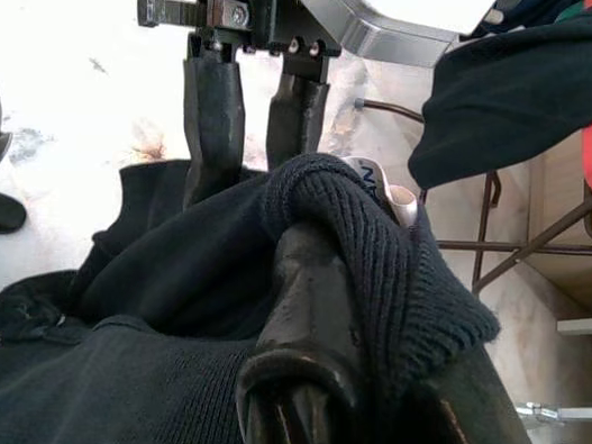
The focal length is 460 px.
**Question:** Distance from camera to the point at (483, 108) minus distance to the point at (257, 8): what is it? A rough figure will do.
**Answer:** The gap is 34 cm.

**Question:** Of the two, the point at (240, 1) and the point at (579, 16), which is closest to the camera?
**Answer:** It's the point at (240, 1).

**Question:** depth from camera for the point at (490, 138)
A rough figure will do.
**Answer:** About 50 cm.

